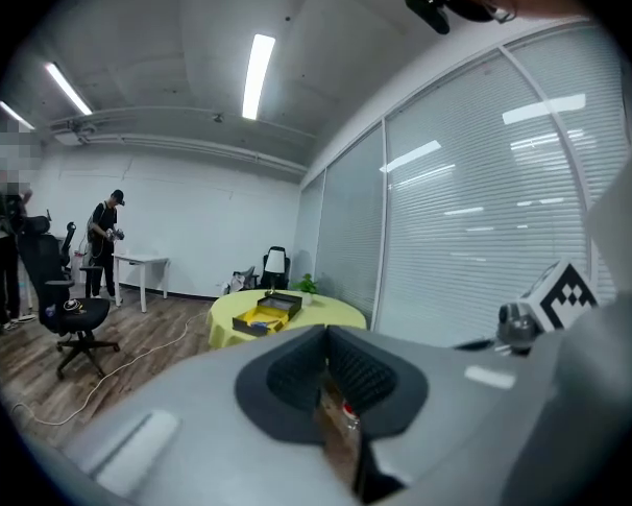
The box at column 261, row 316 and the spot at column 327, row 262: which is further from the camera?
The spot at column 327, row 262.
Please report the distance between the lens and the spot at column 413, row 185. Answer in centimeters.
Roughly 85.0cm.
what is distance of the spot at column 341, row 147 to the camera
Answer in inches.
Roughly 67.2in.
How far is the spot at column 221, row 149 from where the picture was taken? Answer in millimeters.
Roughly 2188mm.
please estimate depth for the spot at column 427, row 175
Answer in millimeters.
Roughly 761mm.
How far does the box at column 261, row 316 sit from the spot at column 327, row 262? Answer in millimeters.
Roughly 1065mm.
